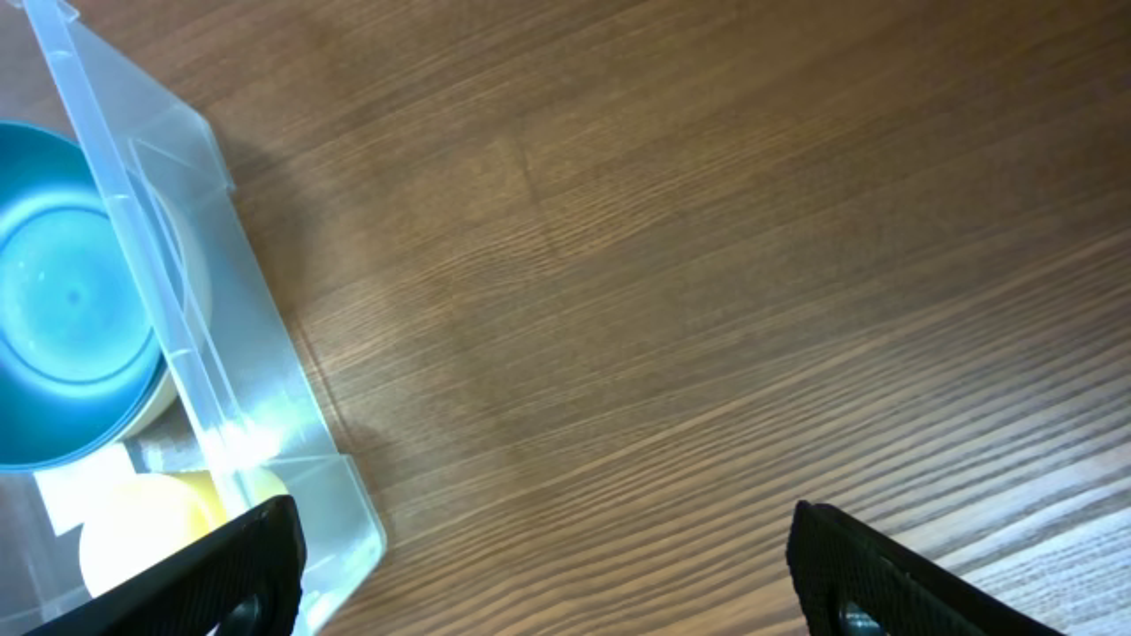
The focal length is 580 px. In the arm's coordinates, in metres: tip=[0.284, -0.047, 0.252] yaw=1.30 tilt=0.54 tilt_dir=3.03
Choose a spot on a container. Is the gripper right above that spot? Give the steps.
Container: pixel (76, 89)
Spot straight below the gripper: (601, 415)
Error right in the image ≈ -0.246 m
Error up in the image ≈ 0.159 m
Image right, in the arm's axes = (cos(yaw), sin(yaw)) = (cos(1.30), sin(1.30)) = (0.267, 0.964)
Image up, in the arm's axes = (-sin(yaw), cos(yaw)) = (-0.964, 0.267)
Move = error right · image right + error up · image up = -0.246 · (0.267, 0.964) + 0.159 · (-0.964, 0.267) = (-0.219, -0.195) m
Goal = tip + move = (0.284, -0.047) + (-0.219, -0.195) = (0.065, -0.242) m
Length of the move = √((-0.219)² + (-0.195)²) = 0.293 m
Lined up (within 0.02 m)? 0.293 ≥ 0.02, so no
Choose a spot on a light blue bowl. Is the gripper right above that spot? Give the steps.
Light blue bowl: pixel (80, 352)
Spot straight below the gripper: (601, 415)
Error right in the image ≈ -0.342 m
Error up in the image ≈ 0.037 m
Image right, in the arm's axes = (cos(yaw), sin(yaw)) = (cos(1.30), sin(1.30)) = (0.267, 0.964)
Image up, in the arm's axes = (-sin(yaw), cos(yaw)) = (-0.964, 0.267)
Move = error right · image right + error up · image up = -0.342 · (0.267, 0.964) + 0.037 · (-0.964, 0.267) = (-0.127, -0.320) m
Goal = tip + move = (0.284, -0.047) + (-0.127, -0.320) = (0.157, -0.367) m
Length of the move = √((-0.127)² + (-0.320)²) = 0.344 m
Lined up (within 0.02 m)? 0.344 ≥ 0.02, so no
